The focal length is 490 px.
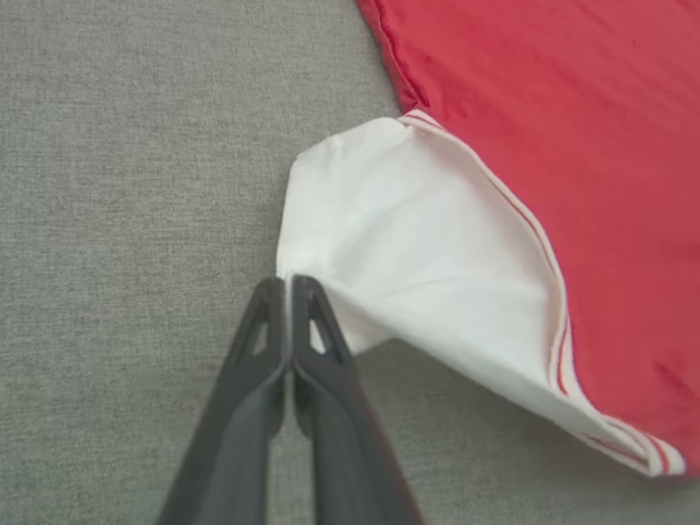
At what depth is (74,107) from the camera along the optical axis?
0.165 metres

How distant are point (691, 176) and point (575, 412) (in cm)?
19.4

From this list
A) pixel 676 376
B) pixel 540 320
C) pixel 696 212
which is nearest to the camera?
pixel 540 320

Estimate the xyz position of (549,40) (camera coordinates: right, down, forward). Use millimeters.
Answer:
(114, -128, 297)

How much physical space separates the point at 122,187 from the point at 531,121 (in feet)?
0.648

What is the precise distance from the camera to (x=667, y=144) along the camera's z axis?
0.956 ft

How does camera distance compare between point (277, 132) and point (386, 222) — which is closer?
point (386, 222)

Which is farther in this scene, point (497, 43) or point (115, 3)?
point (497, 43)

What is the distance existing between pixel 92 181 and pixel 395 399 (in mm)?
130

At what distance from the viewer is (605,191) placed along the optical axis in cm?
25.2

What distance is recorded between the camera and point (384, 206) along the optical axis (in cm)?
17.9

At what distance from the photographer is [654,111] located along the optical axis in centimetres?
30.2

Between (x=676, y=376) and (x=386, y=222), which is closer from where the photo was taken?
(x=386, y=222)

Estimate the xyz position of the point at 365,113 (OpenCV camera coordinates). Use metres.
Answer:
(0.006, -0.066, 0.216)

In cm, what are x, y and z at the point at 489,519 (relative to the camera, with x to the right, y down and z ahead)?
(4.6, 8.6, 17.0)

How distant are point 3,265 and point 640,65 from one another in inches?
14.28

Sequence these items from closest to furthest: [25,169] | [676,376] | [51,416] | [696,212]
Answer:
[51,416] < [25,169] < [676,376] < [696,212]

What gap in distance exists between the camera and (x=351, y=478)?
65 millimetres

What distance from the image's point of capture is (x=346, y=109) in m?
0.213

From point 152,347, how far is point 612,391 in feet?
0.543

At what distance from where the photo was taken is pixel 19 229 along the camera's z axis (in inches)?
5.55

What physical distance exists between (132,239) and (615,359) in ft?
0.609

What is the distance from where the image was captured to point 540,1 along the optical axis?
12.60 inches
